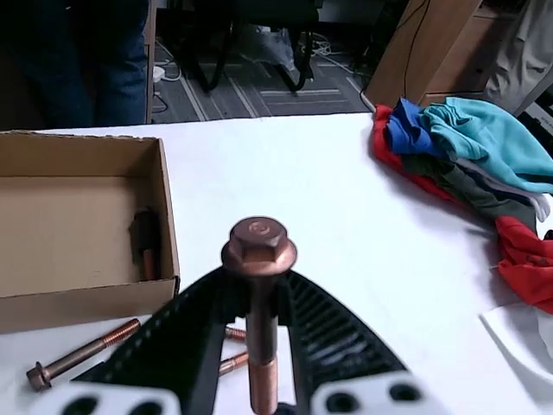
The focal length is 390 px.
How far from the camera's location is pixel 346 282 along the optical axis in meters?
0.392

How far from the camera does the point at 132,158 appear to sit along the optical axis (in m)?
0.413

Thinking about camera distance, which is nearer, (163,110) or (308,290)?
(308,290)

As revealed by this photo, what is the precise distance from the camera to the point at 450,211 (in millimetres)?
509

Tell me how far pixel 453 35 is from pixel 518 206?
127.0 cm

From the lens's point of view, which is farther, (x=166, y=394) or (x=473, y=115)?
(x=473, y=115)

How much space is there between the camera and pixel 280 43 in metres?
2.024

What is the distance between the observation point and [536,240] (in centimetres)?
42.9

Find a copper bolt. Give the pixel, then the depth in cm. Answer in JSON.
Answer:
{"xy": [261, 321], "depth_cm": 13.5}

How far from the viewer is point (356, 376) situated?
83 millimetres

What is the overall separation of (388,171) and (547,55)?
1.421 metres

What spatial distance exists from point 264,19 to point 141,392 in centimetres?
162.4

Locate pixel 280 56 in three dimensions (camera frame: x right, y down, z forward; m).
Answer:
(0.017, -0.760, 1.990)

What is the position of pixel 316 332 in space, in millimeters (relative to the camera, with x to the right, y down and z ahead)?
(10, 33, 101)

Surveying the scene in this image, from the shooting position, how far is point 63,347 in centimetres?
29.4

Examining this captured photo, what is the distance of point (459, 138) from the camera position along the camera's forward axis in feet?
1.531

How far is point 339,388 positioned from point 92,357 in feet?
0.903

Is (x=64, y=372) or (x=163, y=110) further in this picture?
(x=163, y=110)
